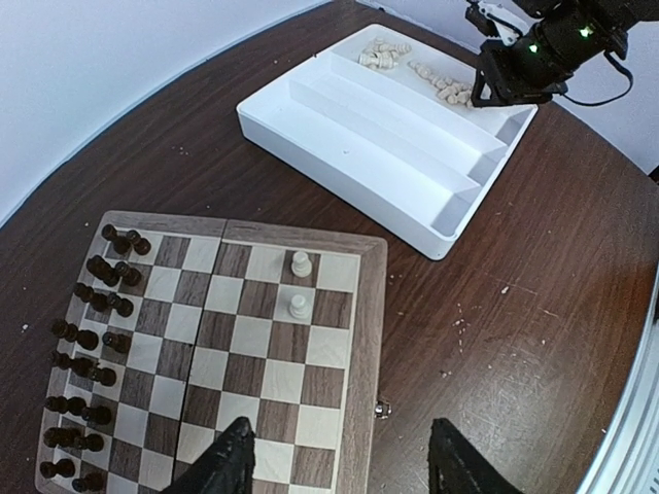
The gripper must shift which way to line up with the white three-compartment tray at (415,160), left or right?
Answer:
The answer is right.
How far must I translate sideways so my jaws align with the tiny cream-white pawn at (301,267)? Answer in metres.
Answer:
0.032 metres to the left, approximately.
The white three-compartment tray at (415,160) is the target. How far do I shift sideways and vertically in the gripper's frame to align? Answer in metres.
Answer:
It's 0.076 metres to the right and 0.036 metres up in the gripper's frame.
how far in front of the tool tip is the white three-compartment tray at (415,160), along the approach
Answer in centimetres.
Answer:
Approximately 30.2 centimetres.
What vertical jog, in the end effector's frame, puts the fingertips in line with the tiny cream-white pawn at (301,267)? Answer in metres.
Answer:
The TCP, moving up or down in the gripper's own frame to center on the tiny cream-white pawn at (301,267), needs to go 0.030 metres down.
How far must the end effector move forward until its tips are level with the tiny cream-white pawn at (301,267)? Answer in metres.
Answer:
Estimated 0.176 metres.
